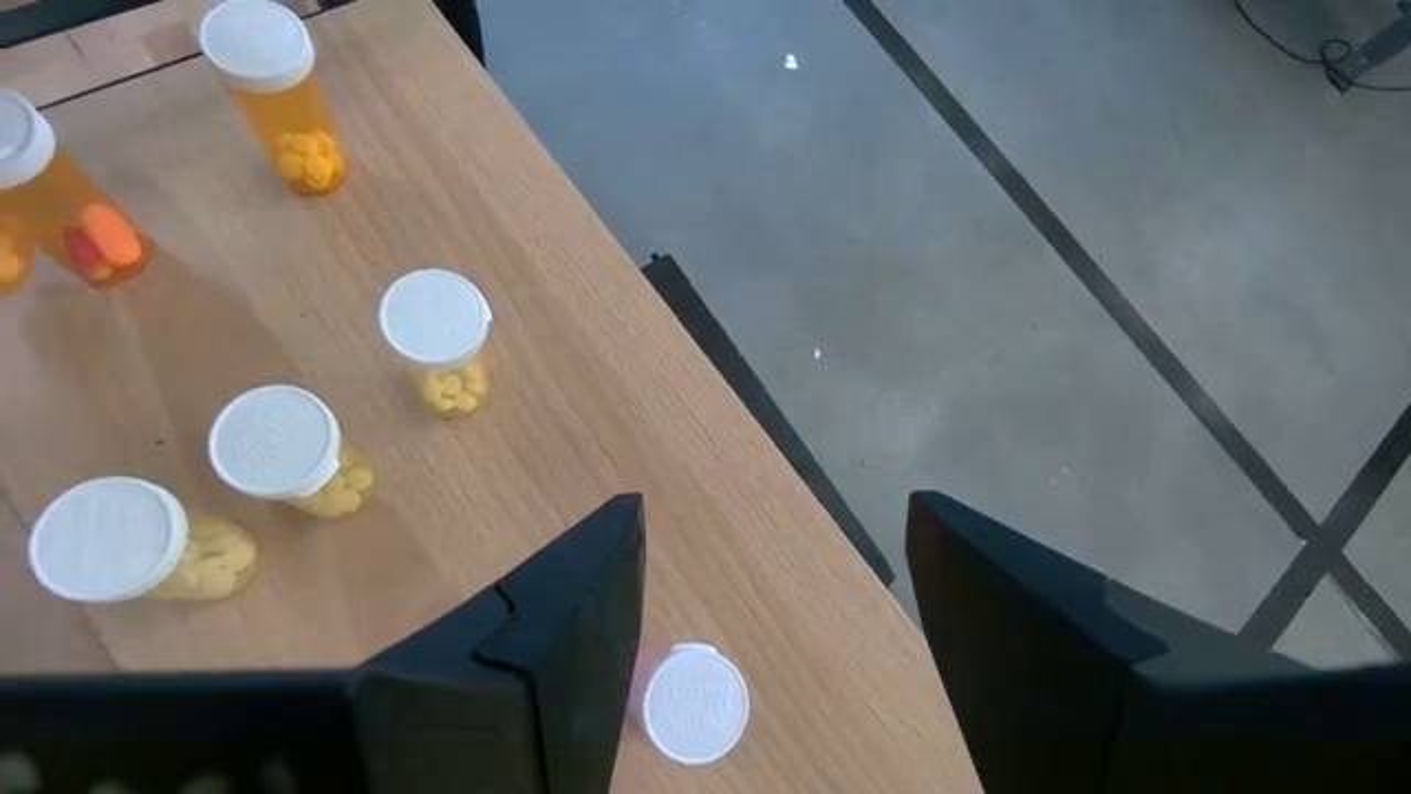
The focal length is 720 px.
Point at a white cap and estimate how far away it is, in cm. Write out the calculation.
Pixel: (111, 530)
Endpoints: (108, 477), (108, 601)
Size in the image = 601 − 477 = 124 px
Physical size ≈ 2.6 cm
Distance = focal length × physical size ÷ size in the image = 720 × 2.6 ÷ 124 = 15.1 cm
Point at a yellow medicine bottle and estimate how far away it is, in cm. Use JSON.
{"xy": [256, 45], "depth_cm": 19.2}
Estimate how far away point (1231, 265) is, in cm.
180.8
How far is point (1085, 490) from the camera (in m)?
1.477
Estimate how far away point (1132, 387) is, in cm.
159.8
